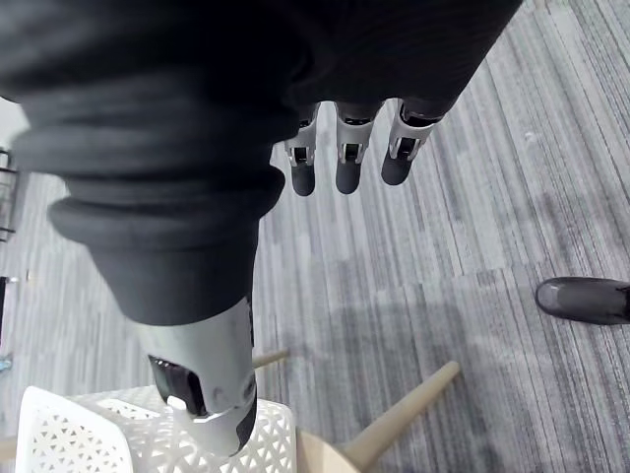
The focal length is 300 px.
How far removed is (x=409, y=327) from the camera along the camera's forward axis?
0.623 meters

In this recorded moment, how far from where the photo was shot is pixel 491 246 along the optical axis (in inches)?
22.02

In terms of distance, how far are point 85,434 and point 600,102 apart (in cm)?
86.1

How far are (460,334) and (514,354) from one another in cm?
8.7

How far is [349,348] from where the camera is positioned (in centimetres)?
69.2

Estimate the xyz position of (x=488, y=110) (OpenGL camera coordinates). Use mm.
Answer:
(363, 276, -595)

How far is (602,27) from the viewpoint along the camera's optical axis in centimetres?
50.4

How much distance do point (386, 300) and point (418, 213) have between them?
0.662 ft

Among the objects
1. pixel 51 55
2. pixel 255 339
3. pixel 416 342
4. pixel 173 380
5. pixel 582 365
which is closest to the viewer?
pixel 51 55

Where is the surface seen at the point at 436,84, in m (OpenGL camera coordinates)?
(0.035, 0.044, -0.080)

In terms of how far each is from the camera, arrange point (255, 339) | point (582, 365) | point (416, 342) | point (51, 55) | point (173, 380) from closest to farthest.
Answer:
point (51, 55) < point (173, 380) < point (582, 365) < point (416, 342) < point (255, 339)

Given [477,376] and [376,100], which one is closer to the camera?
[376,100]

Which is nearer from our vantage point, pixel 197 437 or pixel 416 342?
pixel 197 437

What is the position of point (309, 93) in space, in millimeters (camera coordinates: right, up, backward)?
(1, 35, -67)

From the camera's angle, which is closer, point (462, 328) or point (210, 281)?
point (210, 281)

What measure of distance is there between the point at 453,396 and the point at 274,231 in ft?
1.962

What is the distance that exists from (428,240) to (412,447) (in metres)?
0.411

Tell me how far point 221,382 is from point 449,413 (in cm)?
63.2

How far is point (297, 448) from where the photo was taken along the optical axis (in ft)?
0.813

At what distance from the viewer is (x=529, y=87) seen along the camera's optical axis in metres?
0.561

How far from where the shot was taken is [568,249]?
49.5 centimetres

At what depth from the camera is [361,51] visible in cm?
6.0

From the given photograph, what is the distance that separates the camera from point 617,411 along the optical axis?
43.2cm
